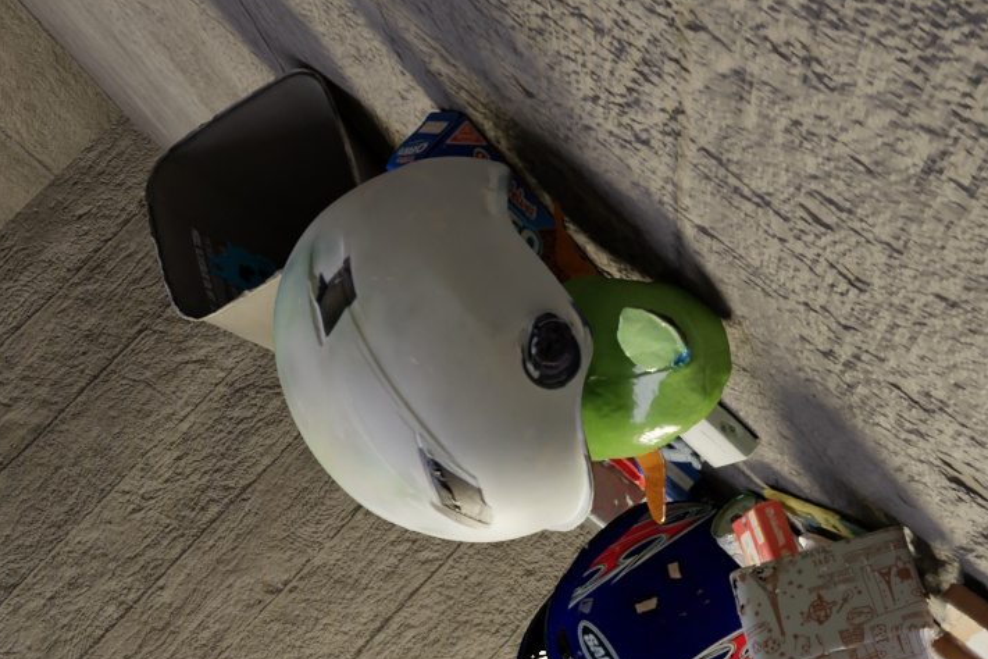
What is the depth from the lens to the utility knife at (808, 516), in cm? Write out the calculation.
Edges: (760, 492), (865, 532)
True size parallel to the image plane ≈ 9.0 cm
Size in pixels = sqrt((865 - 760)^2 + (532 - 492)^2) = 112 px
Focal length ≈ 1280 px
Depth = focal length * true size / size in pixels = 1280 * 9.0 / 112 = 102.9 cm
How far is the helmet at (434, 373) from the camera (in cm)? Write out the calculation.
Edges: (441, 157), (443, 540)
True size parallel to the image plane ≈ 24.3 cm
Size in pixels = sqrt((443 - 441)^2 + (540 - 157)^2) = 383 px
Depth = focal length * true size / size in pixels = 1280 * 24.3 / 383 = 81.2 cm
